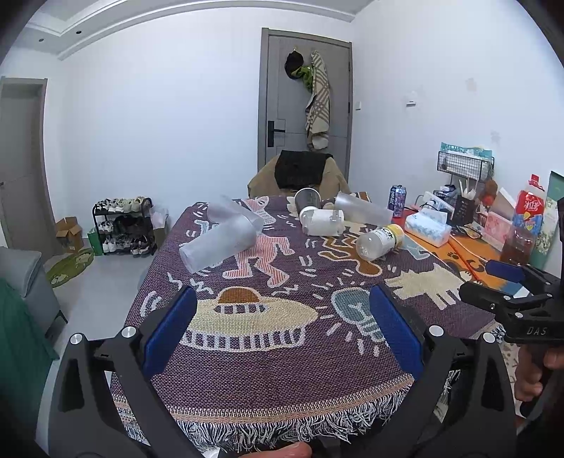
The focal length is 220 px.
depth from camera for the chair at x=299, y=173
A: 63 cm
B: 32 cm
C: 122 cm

C

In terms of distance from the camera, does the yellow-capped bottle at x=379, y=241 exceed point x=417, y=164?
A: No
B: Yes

A

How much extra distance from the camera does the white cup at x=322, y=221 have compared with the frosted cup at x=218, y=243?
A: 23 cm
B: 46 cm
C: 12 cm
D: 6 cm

C

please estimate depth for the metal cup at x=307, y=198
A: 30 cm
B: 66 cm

B

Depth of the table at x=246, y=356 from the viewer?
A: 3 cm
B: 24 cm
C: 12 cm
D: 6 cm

B

